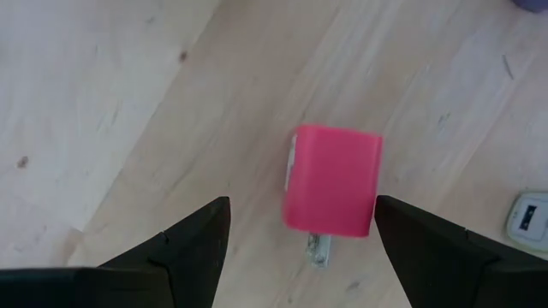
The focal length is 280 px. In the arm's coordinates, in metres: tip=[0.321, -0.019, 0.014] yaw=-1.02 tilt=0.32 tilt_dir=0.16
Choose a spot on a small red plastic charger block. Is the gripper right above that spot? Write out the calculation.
Small red plastic charger block: pixel (334, 170)
Going straight down, the gripper lands at: (301, 205)
Offset right in the image: about 0.010 m
Offset up in the image: about 0.014 m
Image right, in the arm's axes = (cos(yaw), sin(yaw)) = (cos(-1.02), sin(-1.02)) = (0.523, -0.852)
Image up, in the arm's axes = (-sin(yaw), cos(yaw)) = (0.852, 0.523)
Move = offset right * image right + offset up * image up = 0.010 * (0.523, -0.852) + 0.014 * (0.852, 0.523) = (0.017, -0.001) m
Target = tip + move = (0.321, -0.019) + (0.017, -0.001) = (0.338, -0.020) m
Distance to move = sqrt(0.017^2 + (-0.001)^2) = 0.017 m
Lined up (within 0.02 m)? 0.017 < 0.02, so yes
